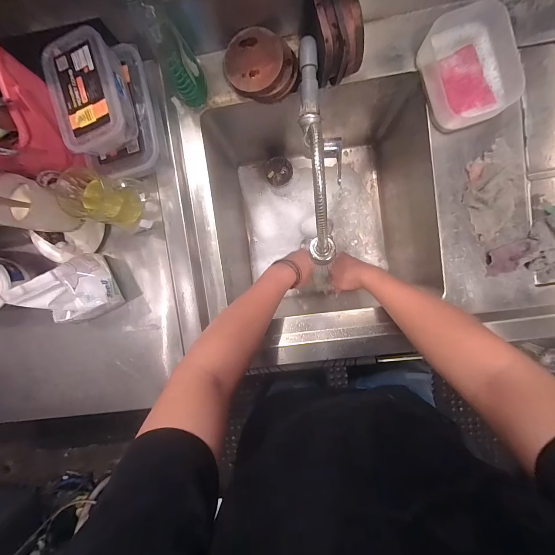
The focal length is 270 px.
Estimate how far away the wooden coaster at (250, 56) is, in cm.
45.1
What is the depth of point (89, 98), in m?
0.40
